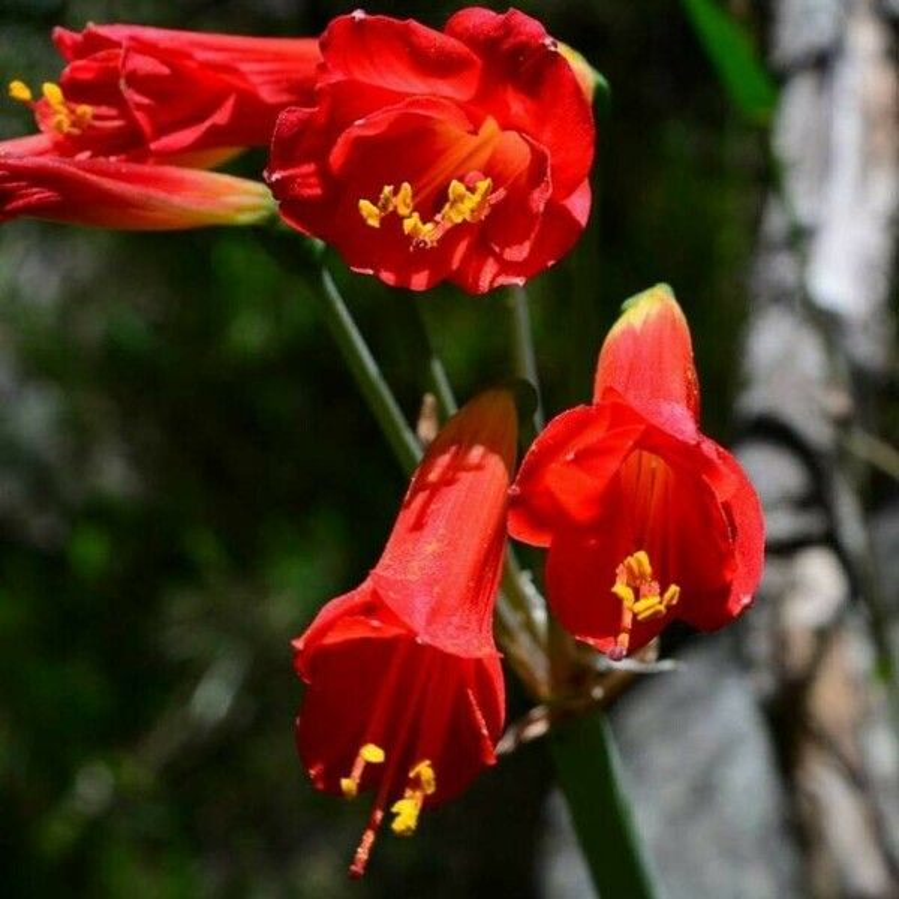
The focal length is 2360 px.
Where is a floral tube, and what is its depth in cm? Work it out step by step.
Position in the image: (415, 639)
Edges: (352, 872), (492, 391)
Size in pixels = sqrt((492 - 352)^2 + (872 - 391)^2) = 501 px
True size: about 5.5 cm
Distance = focal length * true size / size in pixels = 2360 * 5.5 / 501 = 25.9 cm
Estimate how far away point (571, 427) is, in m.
0.246
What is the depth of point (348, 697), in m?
0.259
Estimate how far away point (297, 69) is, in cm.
28.4
